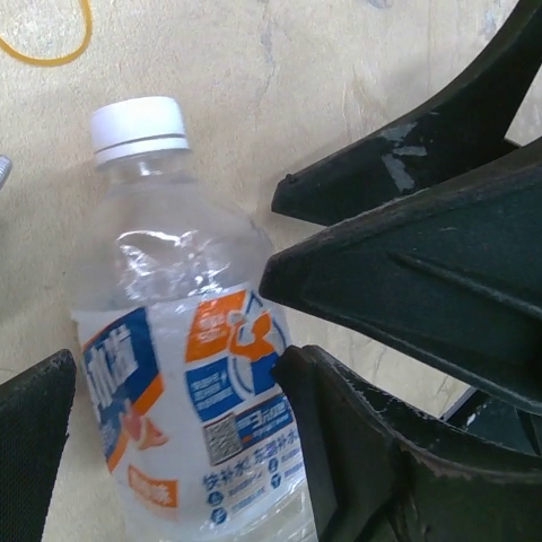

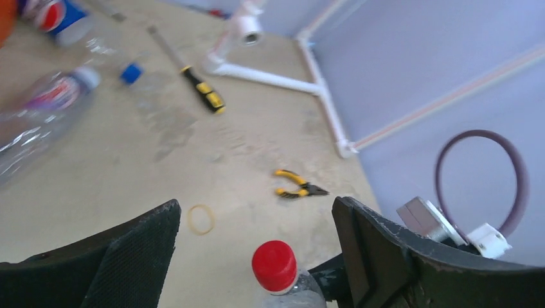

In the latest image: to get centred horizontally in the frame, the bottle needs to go right.
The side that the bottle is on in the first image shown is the left.
